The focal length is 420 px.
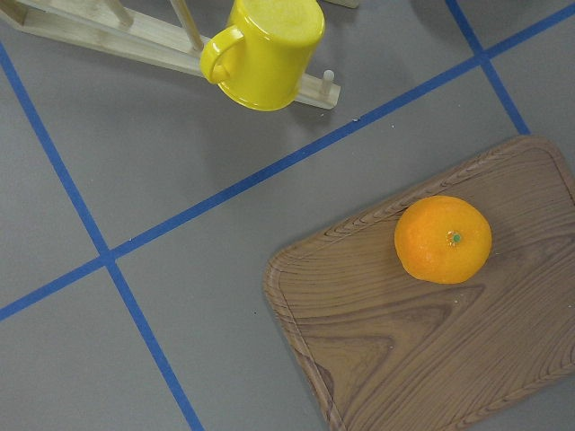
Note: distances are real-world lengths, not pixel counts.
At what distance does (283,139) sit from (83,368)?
0.279m

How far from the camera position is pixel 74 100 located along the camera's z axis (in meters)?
0.388

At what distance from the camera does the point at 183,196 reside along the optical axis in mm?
387

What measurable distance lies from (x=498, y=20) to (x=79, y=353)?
1.648 ft

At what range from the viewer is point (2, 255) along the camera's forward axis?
1.252 ft

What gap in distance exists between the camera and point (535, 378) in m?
0.378

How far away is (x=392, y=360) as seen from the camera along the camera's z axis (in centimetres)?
37.5

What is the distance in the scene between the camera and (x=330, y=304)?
37.6cm

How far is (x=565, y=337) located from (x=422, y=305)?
0.444 feet

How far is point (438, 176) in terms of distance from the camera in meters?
0.383

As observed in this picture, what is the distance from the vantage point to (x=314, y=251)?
37.8 centimetres

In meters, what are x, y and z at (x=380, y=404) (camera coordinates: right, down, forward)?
(0.083, 0.168, 0.374)

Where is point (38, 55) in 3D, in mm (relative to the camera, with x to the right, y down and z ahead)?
(-233, -152, 389)

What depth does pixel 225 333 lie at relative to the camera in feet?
1.251

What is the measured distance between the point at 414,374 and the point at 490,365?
2.74 inches

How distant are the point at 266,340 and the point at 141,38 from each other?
0.911ft

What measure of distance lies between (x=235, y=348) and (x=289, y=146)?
193 mm

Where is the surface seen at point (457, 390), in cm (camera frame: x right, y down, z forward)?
(15.4, 15.6, 37.6)
